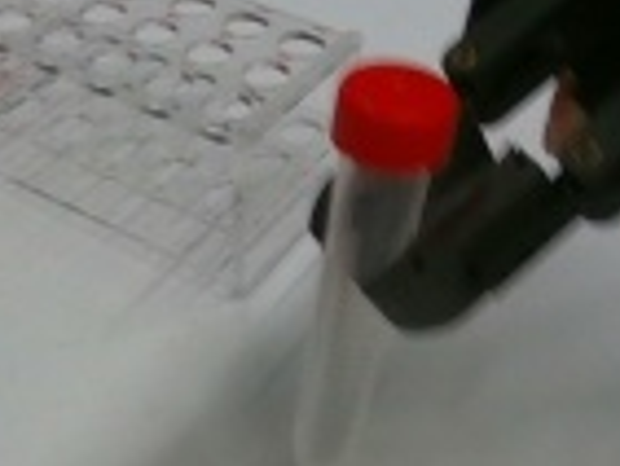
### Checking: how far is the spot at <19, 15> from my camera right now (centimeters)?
36.4 centimeters

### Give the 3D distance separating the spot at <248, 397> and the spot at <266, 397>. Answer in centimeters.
0.6 centimeters

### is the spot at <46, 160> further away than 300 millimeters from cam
yes

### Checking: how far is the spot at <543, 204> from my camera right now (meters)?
0.182 meters

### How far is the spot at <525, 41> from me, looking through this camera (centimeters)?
20.7 centimeters

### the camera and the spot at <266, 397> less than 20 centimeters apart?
no

